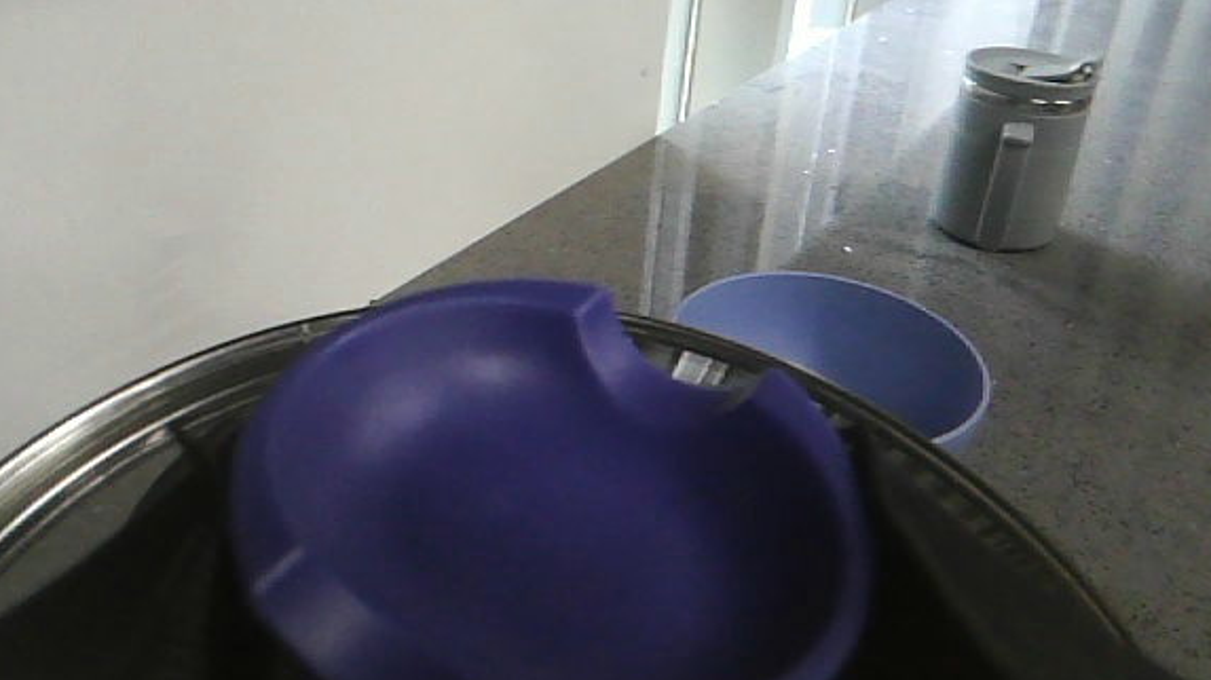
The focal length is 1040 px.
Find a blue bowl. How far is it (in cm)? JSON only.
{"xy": [856, 334], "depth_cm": 55.4}
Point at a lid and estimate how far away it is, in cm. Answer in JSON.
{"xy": [1026, 74], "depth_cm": 70.0}
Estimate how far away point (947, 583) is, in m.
0.080
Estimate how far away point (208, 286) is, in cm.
51.2
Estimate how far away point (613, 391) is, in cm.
11.8
